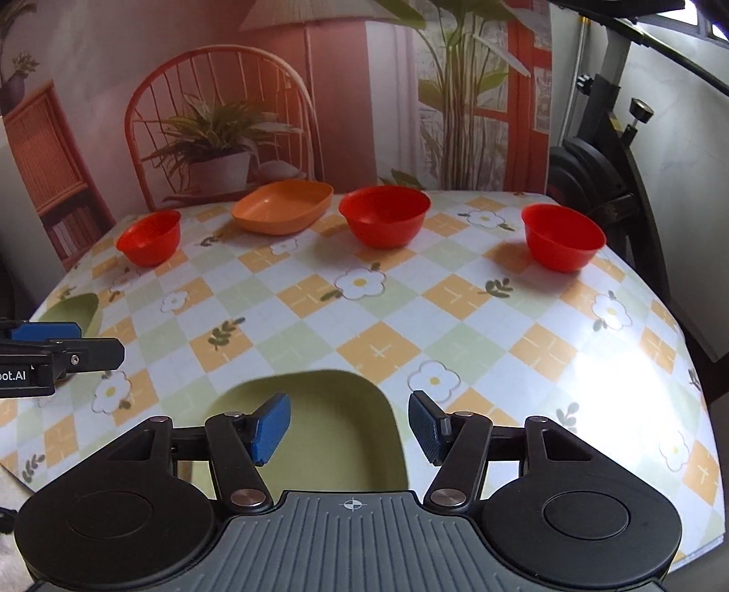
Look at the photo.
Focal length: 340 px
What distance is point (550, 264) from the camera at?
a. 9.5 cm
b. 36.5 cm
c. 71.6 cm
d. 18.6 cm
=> b. 36.5 cm
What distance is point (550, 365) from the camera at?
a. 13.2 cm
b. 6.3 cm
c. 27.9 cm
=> c. 27.9 cm
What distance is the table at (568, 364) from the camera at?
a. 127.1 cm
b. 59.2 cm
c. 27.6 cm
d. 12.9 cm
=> c. 27.6 cm
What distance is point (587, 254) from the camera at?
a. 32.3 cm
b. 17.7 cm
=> a. 32.3 cm
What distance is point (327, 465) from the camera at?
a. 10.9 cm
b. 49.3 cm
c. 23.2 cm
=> c. 23.2 cm
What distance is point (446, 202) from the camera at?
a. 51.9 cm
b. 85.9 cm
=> a. 51.9 cm
